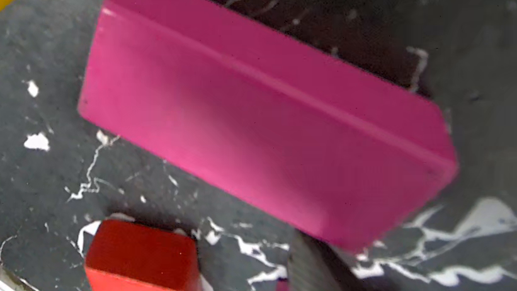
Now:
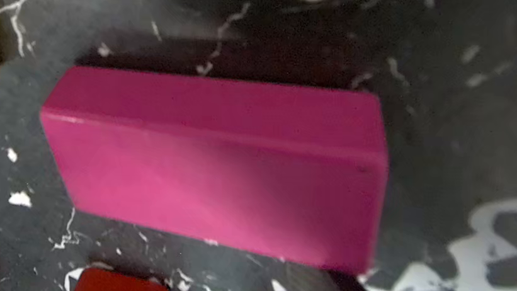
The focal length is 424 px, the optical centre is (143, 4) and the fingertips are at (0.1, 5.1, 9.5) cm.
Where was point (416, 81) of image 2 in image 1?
out of view
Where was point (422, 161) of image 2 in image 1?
[515, 71]
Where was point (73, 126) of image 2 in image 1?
[122, 25]
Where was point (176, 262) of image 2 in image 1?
[206, 209]
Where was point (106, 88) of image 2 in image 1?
out of view
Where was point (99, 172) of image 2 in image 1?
[137, 98]
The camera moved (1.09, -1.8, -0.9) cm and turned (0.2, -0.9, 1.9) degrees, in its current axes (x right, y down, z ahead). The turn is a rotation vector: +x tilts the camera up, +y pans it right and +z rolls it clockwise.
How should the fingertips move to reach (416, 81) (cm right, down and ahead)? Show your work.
In image 1: out of view, so can't triangulate
Depth ≈ 6.8 cm
Right of the camera = (x - centre x) × depth / focal length = (416 - 143) × 6.8 / 424 = 4.4 cm
Down from the camera = (y - centre y) × depth / focal length = (81 - 4) × 6.8 / 424 = 1.2 cm
From the fingertips = (right, down, depth) - fingertips = (4.4, 1.2, 6.8) - (0.1, 5.1, 9.5) = (4.3, -3.9, -2.7) cm
Is that point where the fingertips would close? no
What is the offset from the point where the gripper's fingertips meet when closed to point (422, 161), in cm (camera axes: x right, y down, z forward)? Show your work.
In image 1: (515, 71)
Lens distortion: small
Without the rotation = (515, 71) rotated by (-0.2, 0.9, -1.9) degrees = (529, 61)
Disparity in x = 529 - 422 = 107 px
Pixels from centre = 529 - 143 = 386 px
Depth = (focal length × move right - pixels from centre × move ahead) / disparity = (424 × 1.09 - 386 × (-0.9)) / 107 = (462.16 - (-347.4)) / 107 = 809.56 / 107 = 7.6 cm
Right of the camera ≈ 5.0 cm
Down from the camera ≈ 2.6 cm
From the fingertips = (right, down, depth) - fingertips = (5.0, 2.6, 7.6) - (0.1, 5.1, 9.5) = (4.9, -2.5, -1.9) cm
Is that point where the fingertips would close? no
